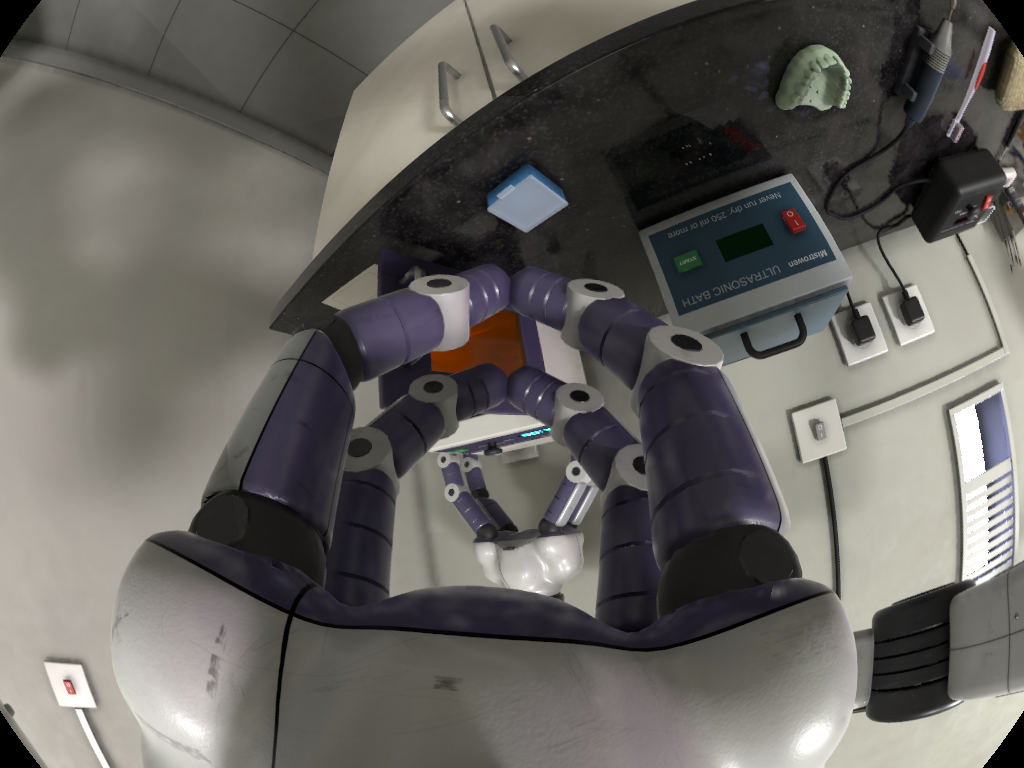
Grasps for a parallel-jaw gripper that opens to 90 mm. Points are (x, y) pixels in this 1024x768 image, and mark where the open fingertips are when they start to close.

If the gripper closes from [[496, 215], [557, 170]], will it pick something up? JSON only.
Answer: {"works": true}

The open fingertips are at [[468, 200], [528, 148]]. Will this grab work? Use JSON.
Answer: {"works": false, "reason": "slips"}

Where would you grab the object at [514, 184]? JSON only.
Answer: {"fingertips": [[484, 209], [566, 178]]}

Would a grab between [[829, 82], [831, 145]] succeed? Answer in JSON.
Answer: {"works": false, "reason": "finger_hits_object"}

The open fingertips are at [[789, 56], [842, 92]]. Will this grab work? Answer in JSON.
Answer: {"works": true}

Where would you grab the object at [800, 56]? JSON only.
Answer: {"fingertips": [[781, 115], [838, 48]]}

